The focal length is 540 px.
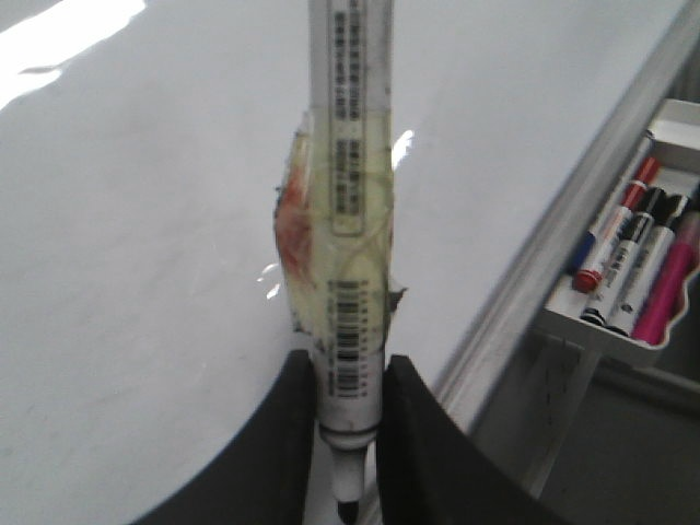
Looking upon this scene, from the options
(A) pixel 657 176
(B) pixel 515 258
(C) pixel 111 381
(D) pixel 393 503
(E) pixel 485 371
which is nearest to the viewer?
(D) pixel 393 503

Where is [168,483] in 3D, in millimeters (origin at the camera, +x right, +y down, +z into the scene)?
(-47, 63, 142)

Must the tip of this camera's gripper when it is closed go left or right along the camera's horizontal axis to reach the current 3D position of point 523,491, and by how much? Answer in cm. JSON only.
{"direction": "right", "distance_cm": 2.3}

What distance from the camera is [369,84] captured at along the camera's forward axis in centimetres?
8.3

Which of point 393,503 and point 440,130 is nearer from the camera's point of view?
point 393,503

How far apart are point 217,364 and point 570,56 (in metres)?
0.216

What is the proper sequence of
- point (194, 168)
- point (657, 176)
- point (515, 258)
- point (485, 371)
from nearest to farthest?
point (194, 168) → point (485, 371) → point (515, 258) → point (657, 176)

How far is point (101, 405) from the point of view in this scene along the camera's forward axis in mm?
139

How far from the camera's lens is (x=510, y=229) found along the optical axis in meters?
0.214

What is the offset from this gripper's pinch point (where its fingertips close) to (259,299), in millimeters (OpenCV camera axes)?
(-27, -15, 47)

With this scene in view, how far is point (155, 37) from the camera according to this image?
0.559 ft

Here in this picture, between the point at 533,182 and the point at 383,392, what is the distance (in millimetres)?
154

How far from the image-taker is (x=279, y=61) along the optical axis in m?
0.188

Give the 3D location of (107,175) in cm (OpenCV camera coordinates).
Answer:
(-6.9, -1.9, 15.4)

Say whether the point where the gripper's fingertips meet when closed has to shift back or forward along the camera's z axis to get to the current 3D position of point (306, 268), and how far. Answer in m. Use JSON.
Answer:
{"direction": "back", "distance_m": 0.020}

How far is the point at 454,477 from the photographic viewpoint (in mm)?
72

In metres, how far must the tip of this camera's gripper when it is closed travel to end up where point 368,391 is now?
0.018

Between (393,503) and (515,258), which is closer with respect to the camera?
(393,503)

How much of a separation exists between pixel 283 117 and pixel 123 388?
0.098 metres

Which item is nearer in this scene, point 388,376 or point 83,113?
point 388,376

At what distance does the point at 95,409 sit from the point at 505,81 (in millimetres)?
199

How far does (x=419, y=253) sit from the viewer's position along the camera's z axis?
19.3 cm

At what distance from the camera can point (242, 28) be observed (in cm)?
18.5

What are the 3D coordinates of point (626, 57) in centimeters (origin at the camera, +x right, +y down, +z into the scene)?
(14.1, -9.4, 27.9)

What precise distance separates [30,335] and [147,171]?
0.054 meters

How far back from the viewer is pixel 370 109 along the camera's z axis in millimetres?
84

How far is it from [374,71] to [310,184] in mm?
21
